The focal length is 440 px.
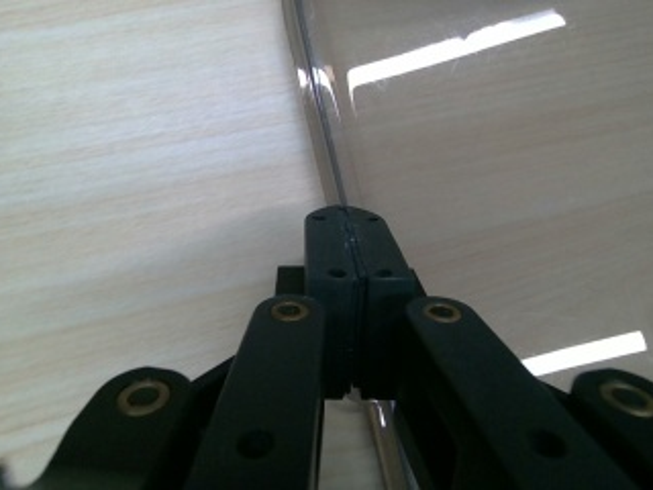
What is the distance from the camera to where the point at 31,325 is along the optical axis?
0.363ft

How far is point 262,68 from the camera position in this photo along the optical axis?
124mm

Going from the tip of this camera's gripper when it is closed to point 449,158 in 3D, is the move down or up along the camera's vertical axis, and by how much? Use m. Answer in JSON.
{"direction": "up", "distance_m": 0.027}

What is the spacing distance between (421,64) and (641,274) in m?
0.09

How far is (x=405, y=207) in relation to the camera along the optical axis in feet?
0.41

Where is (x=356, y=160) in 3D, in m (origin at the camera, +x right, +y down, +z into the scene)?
(0.008, -0.024, 0.124)

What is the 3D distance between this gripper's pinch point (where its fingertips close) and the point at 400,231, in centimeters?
1.9

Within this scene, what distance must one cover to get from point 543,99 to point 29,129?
14.5cm

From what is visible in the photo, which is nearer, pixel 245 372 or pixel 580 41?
pixel 245 372

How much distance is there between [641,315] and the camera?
5.04 inches

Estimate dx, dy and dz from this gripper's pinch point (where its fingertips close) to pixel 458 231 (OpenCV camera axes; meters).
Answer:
(0.031, -0.006, 0.013)

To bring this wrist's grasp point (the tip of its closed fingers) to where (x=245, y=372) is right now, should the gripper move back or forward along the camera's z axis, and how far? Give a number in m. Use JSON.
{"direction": "back", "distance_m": 0.052}

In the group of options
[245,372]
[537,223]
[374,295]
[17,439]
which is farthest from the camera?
[537,223]

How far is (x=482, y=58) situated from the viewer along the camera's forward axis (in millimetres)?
131

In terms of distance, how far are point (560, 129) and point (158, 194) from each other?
0.382ft

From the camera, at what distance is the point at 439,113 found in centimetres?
12.8

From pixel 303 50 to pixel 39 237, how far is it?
8.8cm

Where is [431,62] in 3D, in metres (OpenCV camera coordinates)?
(0.030, -0.053, 0.130)

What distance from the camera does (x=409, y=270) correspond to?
0.08 meters

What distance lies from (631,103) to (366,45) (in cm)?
8.2

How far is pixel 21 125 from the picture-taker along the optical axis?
11.6 cm

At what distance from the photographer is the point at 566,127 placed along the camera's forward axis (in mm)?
132

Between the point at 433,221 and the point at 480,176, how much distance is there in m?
0.02

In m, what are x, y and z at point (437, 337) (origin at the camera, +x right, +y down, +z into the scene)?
(0.017, 0.014, 0.069)

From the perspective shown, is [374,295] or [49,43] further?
[49,43]

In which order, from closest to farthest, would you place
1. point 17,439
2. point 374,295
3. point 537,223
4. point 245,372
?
point 245,372 → point 374,295 → point 17,439 → point 537,223

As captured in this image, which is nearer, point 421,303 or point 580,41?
point 421,303
